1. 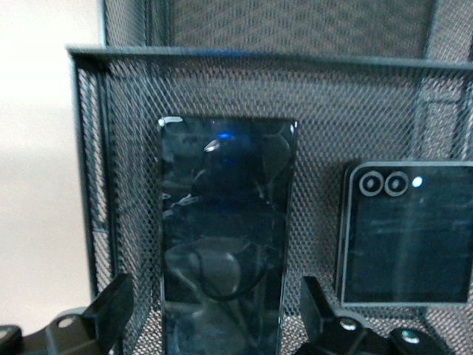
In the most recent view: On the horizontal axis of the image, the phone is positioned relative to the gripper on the right.
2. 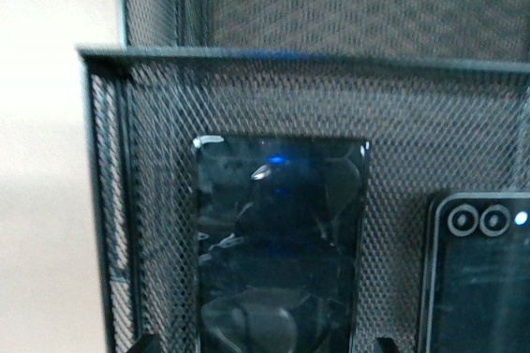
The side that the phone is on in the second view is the right.
